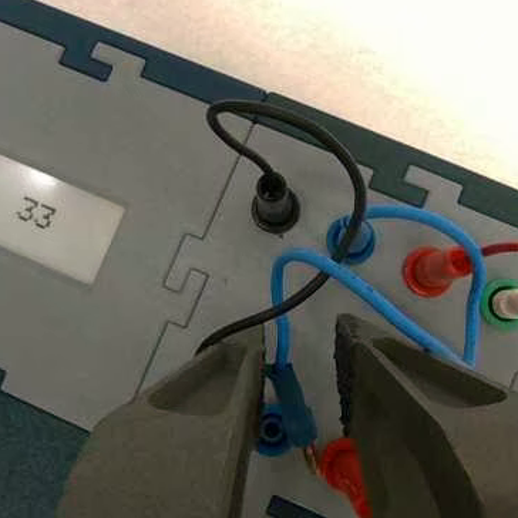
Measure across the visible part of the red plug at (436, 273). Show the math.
Physical size ≈ 1.4 cm
Edge pixels: (436, 248), (436, 296)
Apparent size = 296 - 248 = 48 px
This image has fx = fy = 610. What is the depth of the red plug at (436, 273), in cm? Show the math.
Distance from the camera = focal length · physical size / apparent size = 610 · 1.4 / 48 = 17.8 cm
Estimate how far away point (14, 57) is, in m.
0.185
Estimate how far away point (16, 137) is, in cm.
18.3
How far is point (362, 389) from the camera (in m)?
0.119
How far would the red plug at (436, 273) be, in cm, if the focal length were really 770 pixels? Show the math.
Distance from the camera = focal length · physical size / apparent size = 770 · 1.4 / 48 = 22.5 cm
